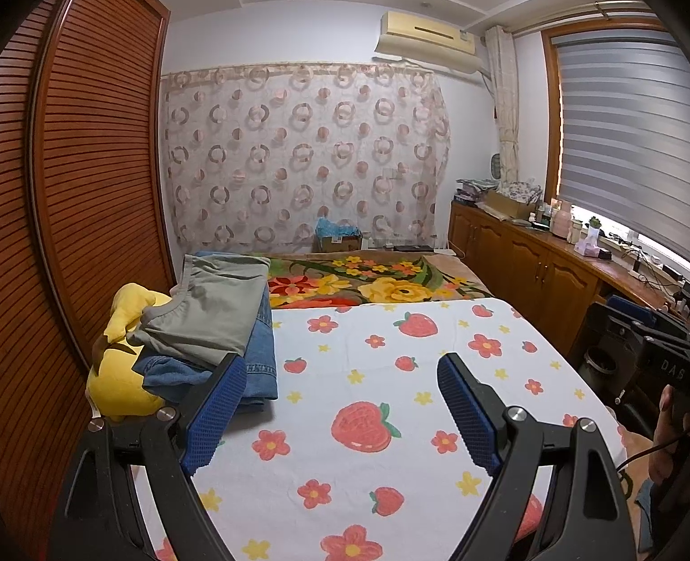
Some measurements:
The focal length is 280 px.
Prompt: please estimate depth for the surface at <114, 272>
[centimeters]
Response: 69.0

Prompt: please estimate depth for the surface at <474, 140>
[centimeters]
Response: 199.4

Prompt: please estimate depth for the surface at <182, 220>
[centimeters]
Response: 189.5

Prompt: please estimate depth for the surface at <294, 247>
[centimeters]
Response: 215.9

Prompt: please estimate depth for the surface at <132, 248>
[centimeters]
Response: 80.4

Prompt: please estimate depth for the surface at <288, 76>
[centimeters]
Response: 161.2

